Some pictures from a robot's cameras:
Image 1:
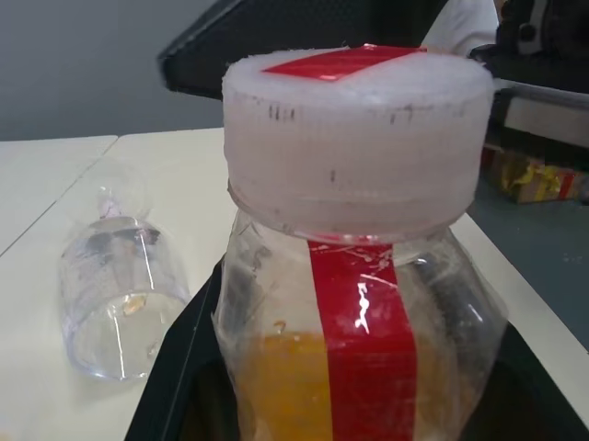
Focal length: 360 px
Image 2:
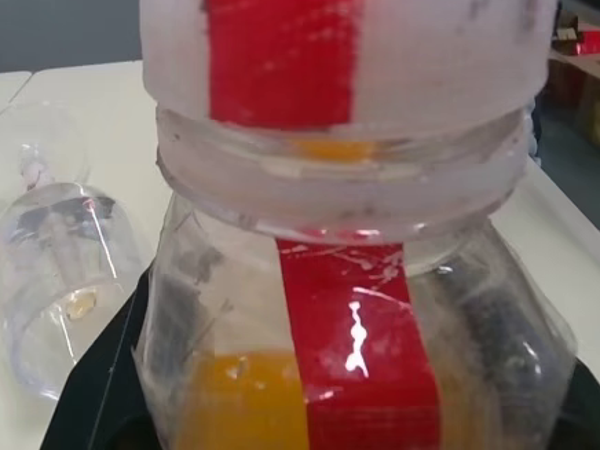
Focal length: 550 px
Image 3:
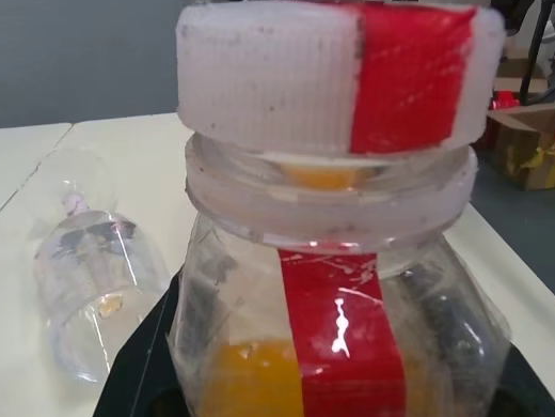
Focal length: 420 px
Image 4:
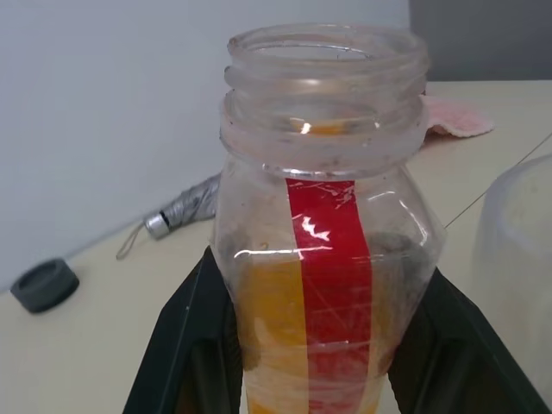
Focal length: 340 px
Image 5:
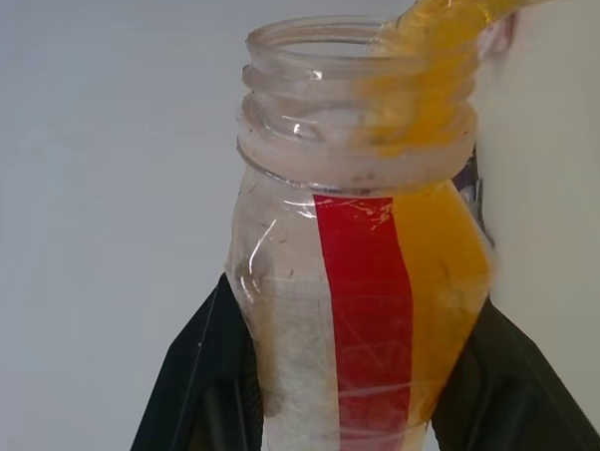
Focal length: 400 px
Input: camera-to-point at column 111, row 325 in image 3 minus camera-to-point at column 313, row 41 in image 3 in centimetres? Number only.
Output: 17.7
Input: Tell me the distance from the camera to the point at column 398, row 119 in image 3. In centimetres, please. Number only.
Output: 6.2
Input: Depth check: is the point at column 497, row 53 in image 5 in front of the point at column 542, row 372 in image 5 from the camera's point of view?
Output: nope
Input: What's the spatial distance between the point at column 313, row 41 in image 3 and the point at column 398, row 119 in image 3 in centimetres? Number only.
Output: 1.7
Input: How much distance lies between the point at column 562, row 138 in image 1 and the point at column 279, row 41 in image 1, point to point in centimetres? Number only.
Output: 7.1
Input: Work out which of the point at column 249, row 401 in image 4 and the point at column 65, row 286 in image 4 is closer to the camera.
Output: point at column 249, row 401 in image 4
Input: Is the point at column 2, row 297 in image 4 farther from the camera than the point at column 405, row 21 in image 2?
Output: yep
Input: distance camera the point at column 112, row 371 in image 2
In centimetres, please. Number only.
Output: 6.6
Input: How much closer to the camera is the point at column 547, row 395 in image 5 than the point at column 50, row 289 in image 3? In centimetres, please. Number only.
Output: 19.4
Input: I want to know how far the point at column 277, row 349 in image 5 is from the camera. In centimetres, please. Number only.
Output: 6.6
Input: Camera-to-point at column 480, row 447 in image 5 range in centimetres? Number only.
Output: 6.2
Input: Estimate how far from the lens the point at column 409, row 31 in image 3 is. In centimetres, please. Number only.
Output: 5.8
